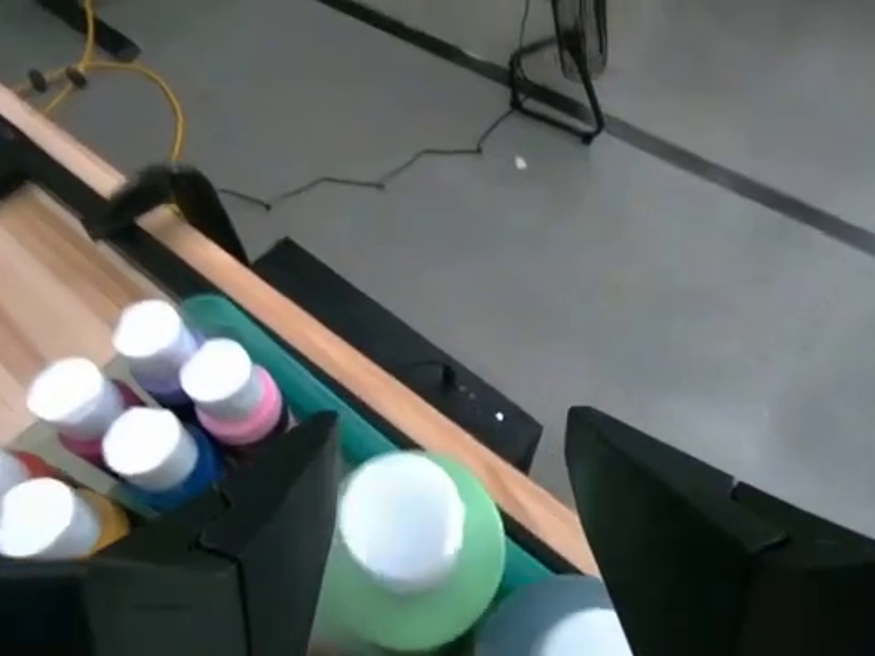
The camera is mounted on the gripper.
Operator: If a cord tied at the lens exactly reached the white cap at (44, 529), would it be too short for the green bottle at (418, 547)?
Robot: no
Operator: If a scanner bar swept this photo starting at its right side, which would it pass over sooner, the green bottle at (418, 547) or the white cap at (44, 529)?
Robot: the green bottle
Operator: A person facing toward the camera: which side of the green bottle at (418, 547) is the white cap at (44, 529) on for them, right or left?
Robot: right
